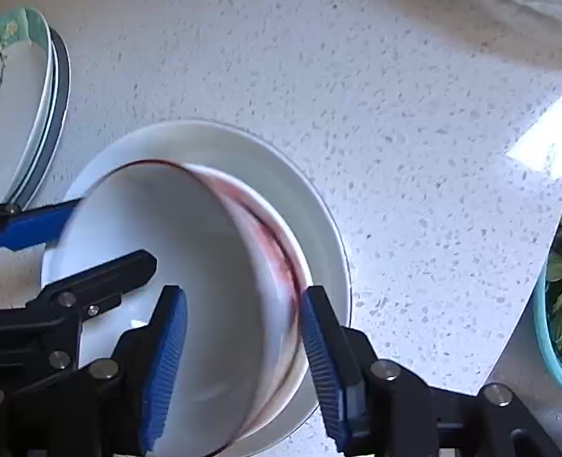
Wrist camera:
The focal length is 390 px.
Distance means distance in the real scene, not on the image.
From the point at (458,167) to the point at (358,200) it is 6.3 centimetres.
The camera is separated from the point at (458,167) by 20.6 centimetres.
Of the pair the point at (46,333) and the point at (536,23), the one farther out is the point at (536,23).
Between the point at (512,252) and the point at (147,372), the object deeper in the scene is the point at (512,252).
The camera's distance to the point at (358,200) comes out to 21.9 centimetres.
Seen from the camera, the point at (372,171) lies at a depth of 21.8 centimetres.
